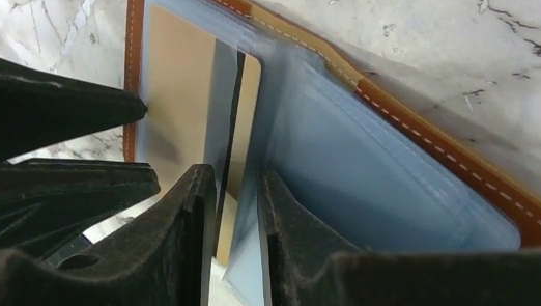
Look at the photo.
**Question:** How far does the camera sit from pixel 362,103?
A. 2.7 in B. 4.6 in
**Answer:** B

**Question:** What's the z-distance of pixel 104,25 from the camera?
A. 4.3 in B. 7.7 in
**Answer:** B

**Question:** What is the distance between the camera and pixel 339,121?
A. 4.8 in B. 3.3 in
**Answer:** A

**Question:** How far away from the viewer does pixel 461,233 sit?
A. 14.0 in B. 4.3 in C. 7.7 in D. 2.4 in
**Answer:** B

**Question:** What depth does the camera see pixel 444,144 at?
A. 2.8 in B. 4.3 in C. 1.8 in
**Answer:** B

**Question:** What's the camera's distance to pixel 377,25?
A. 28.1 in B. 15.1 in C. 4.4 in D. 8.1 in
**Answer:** C

